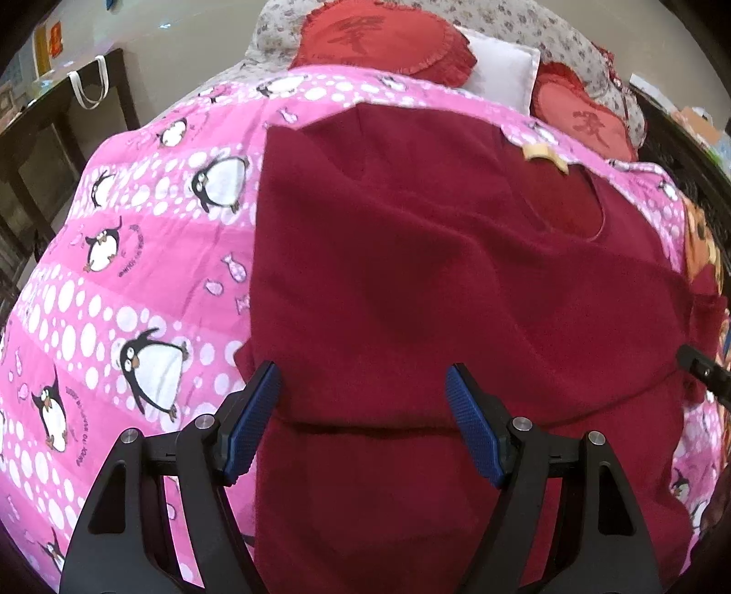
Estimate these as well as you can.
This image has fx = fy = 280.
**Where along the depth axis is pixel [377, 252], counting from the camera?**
Estimated at 5.2 inches.

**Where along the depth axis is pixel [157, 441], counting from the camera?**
Estimated at 2.5 inches.

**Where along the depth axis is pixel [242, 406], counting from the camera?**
Estimated at 3.2 inches.

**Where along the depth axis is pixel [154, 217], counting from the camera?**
Estimated at 6.6 inches.

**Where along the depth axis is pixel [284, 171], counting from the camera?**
Estimated at 5.3 inches.

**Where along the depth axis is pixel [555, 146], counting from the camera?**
Estimated at 8.0 inches.

